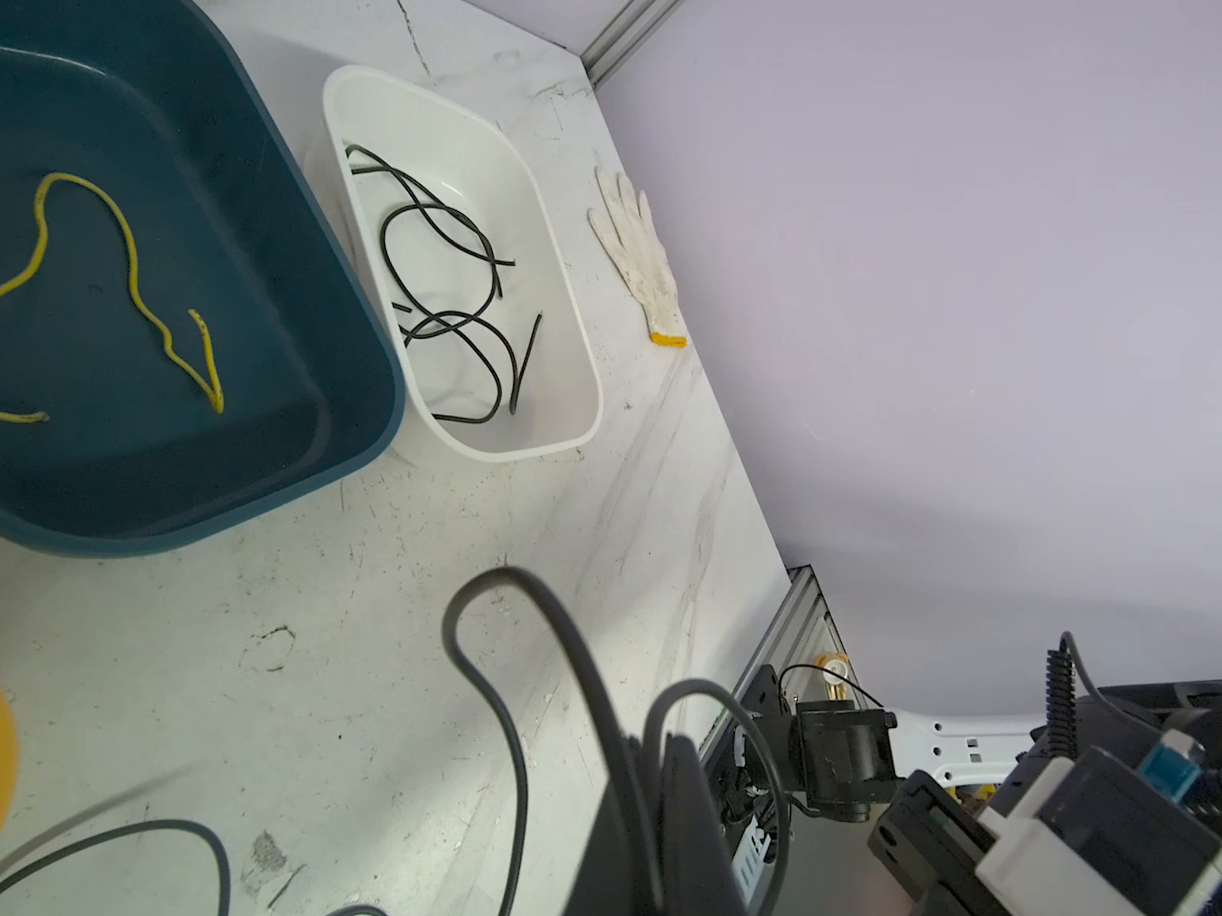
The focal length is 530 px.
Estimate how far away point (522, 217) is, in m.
0.439
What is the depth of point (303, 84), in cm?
36.5
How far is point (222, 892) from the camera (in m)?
0.230
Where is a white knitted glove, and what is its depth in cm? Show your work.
Pixel: (632, 245)
Opposite edges: (603, 168), (665, 346)
Apparent size = √((665 - 603)² + (346 - 168)²) = 188 px
Actual size ≈ 21.6 cm
Distance = focal length · actual size / apparent size = 530 · 21.6 / 188 = 60.9 cm
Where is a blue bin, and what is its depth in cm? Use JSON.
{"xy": [105, 90], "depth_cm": 26.9}
